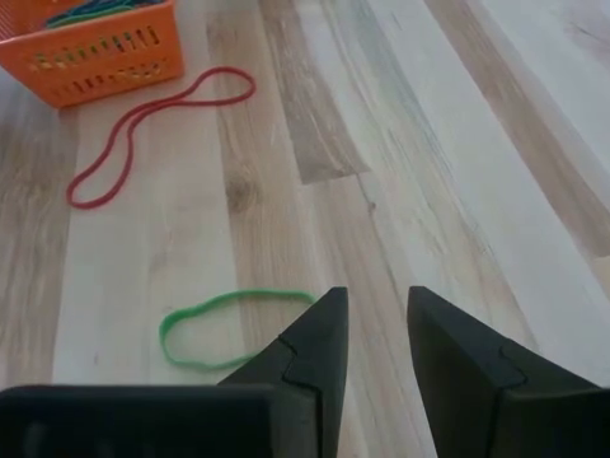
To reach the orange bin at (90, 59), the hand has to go left.
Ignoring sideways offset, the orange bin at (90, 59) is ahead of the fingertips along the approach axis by 7.0 in.
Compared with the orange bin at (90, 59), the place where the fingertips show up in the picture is lower.
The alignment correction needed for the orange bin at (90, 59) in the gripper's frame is 6.5 in to the left and 2.6 in up.
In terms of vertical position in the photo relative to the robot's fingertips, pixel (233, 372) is further down.
